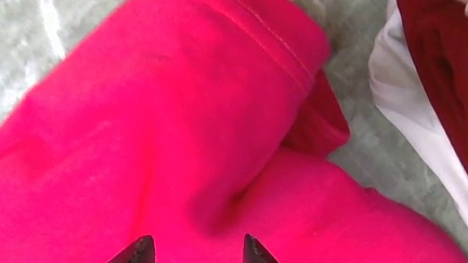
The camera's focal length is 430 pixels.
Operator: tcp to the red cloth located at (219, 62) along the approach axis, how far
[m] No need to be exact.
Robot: approx. 0.09 m
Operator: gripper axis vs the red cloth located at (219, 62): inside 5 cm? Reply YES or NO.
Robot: YES
